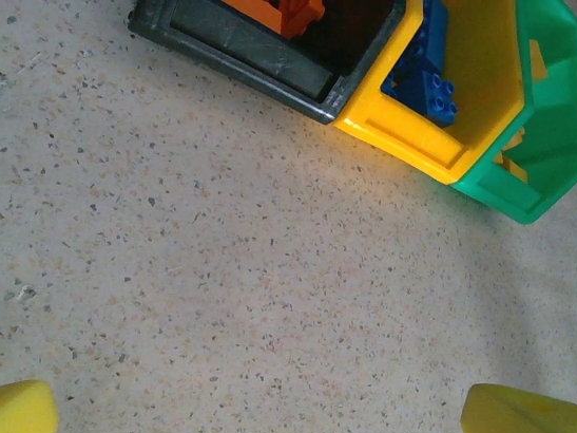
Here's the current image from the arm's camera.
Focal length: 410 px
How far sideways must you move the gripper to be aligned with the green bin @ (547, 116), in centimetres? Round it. 26 cm right
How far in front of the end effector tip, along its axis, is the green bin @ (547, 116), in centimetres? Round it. 31 cm
